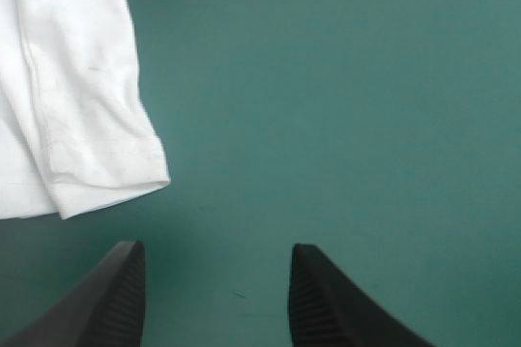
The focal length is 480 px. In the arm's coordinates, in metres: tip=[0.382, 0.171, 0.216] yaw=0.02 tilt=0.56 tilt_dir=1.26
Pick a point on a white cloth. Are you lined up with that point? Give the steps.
White cloth: pixel (21, 63)
Spot straight below the gripper: (164, 252)
Gap right in the picture: about -0.075 m
Gap up in the picture: about 0.091 m
Picture right, in the arm's axes = (cos(yaw), sin(yaw)) = (cos(0.02), sin(0.02)) = (1.000, 0.020)
Picture up, in the arm's axes = (-sin(yaw), cos(yaw)) = (-0.020, 1.000)
Move = gap right * picture right + gap up * picture up = -0.075 * (1.000, 0.020) + 0.091 * (-0.020, 1.000) = (-0.077, 0.089) m
Goal = tip + move = (0.382, 0.171) + (-0.077, 0.089) = (0.305, 0.260) m
Distance to move = sqrt((-0.077)^2 + 0.089^2) = 0.118 m
Lined up (within 0.02 m)? 0.118 >= 0.02, so no
